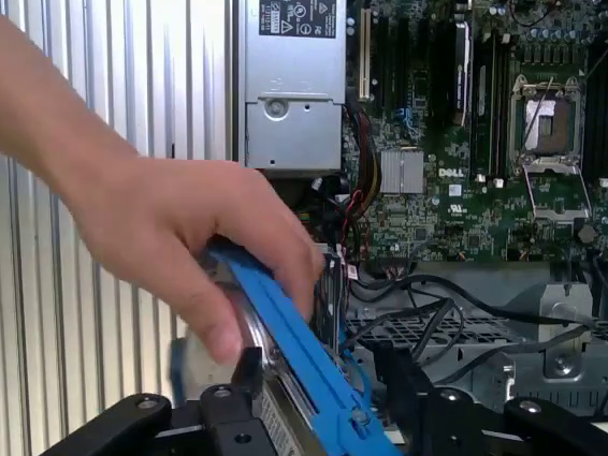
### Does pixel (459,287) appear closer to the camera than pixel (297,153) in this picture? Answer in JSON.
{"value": false}

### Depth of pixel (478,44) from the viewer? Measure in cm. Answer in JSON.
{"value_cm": 43.5}

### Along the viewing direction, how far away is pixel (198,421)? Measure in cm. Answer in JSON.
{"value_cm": 10.1}

